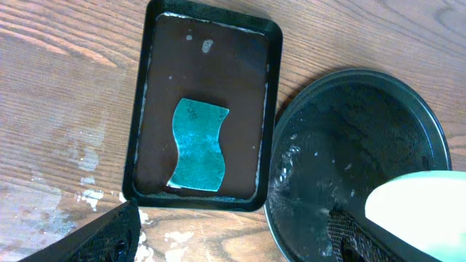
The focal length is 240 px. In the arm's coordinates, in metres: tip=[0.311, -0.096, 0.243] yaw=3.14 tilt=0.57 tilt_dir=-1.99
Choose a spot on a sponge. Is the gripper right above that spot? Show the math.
Sponge: pixel (198, 145)
Going straight down, the gripper lands at: (190, 165)
Offset right in the picture ≈ 0.010 m
Offset up in the picture ≈ 0.027 m
Picture right, in the arm's axes = (cos(yaw), sin(yaw)) = (cos(3.14), sin(3.14)) = (-1.000, 0.002)
Picture up, in the arm's axes = (-sin(yaw), cos(yaw)) = (-0.002, -1.000)
Move = offset right · picture right + offset up · picture up = 0.010 · (-1.000, 0.002) + 0.027 · (-0.002, -1.000) = (-0.010, -0.027) m
New position = tip + move = (0.311, -0.096) + (-0.010, -0.027) = (0.301, -0.123) m
Length of the move = √((-0.010)² + (-0.027)²) = 0.029 m
Lined up (within 0.02 m)? 0.029 ≥ 0.02, so no
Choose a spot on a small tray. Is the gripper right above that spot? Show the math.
Small tray: pixel (218, 65)
Going straight down, the gripper lands at: (190, 165)
Offset right in the picture ≈ 0.038 m
Offset up in the picture ≈ 0.145 m
Picture right, in the arm's axes = (cos(yaw), sin(yaw)) = (cos(3.14), sin(3.14)) = (-1.000, 0.002)
Picture up, in the arm's axes = (-sin(yaw), cos(yaw)) = (-0.002, -1.000)
Move = offset right · picture right + offset up · picture up = 0.038 · (-1.000, 0.002) + 0.145 · (-0.002, -1.000) = (-0.038, -0.145) m
New position = tip + move = (0.311, -0.096) + (-0.038, -0.145) = (0.273, -0.241) m
Length of the move = √((-0.038)² + (-0.145)²) = 0.150 m
Lined up (within 0.02 m)? 0.150 ≥ 0.02, so no
